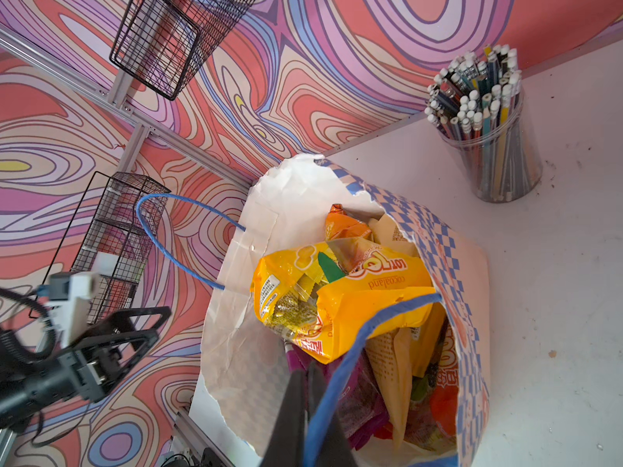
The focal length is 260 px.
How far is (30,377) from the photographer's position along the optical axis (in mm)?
306

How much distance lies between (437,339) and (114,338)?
403 mm

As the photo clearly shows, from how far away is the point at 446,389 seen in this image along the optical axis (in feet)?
0.949

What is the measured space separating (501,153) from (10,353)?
0.615m

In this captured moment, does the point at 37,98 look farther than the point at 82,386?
Yes

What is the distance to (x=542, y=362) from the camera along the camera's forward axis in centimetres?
30.3

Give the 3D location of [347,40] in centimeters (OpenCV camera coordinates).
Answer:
(6.3, -32.3, 46.9)

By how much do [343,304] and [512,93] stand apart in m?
0.246

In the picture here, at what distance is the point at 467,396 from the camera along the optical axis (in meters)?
0.180

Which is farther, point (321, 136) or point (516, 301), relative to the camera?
point (321, 136)

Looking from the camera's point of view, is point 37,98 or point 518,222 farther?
point 37,98

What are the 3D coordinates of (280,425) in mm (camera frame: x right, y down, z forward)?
(-8, 46, 67)

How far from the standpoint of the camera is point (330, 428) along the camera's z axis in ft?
0.216

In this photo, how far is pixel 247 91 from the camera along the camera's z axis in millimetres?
622

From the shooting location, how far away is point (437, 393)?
29.3 cm

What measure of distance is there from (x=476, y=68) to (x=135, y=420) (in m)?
1.026

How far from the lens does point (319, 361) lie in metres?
0.242

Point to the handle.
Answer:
[358, 340]
